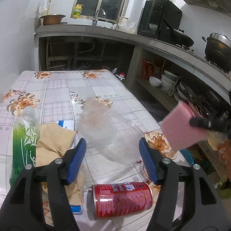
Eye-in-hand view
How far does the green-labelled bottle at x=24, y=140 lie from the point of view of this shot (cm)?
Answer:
13.9 cm
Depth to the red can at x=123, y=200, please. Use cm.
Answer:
11.7 cm
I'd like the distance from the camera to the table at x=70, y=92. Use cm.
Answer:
38.8 cm
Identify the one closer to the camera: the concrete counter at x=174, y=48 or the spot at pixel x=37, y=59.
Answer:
the concrete counter at x=174, y=48
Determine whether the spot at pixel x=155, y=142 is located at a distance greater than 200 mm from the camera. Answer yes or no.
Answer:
yes
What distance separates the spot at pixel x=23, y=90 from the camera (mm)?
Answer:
315 mm
